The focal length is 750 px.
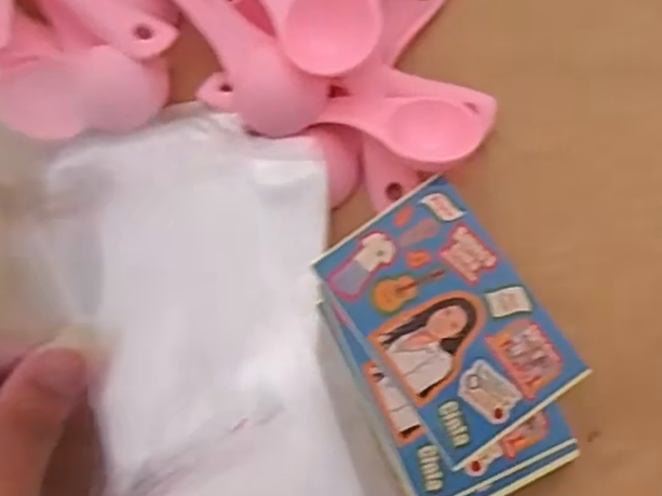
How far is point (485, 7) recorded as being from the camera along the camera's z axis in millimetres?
308

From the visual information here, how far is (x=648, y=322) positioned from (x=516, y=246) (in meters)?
0.06

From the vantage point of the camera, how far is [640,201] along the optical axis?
28.2 cm

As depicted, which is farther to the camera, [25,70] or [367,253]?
[25,70]

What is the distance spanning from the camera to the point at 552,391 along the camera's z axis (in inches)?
9.82

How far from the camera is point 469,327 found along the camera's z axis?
10.22 inches

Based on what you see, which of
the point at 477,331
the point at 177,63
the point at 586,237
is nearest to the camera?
the point at 477,331

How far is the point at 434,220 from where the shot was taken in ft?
0.89

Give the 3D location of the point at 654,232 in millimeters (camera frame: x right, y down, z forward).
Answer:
(128, -6, 278)

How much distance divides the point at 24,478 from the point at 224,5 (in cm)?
18.6

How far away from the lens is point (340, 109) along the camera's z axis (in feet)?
0.96

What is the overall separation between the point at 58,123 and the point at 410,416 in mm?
179

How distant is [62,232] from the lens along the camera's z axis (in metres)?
0.30

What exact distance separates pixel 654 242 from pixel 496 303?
0.07m

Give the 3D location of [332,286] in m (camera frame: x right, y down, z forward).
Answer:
(0.002, 0.014, 0.273)

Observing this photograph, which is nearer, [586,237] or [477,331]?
[477,331]

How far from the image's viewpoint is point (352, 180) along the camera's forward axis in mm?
299

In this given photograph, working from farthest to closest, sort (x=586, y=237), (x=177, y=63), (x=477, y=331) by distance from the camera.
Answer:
(x=177, y=63), (x=586, y=237), (x=477, y=331)

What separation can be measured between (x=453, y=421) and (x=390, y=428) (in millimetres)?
22

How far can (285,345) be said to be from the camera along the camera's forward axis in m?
0.28

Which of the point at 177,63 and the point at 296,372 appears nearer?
the point at 296,372

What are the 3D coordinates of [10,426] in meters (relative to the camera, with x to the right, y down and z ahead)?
(-0.104, 0.061, 0.265)

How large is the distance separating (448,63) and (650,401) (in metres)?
0.16
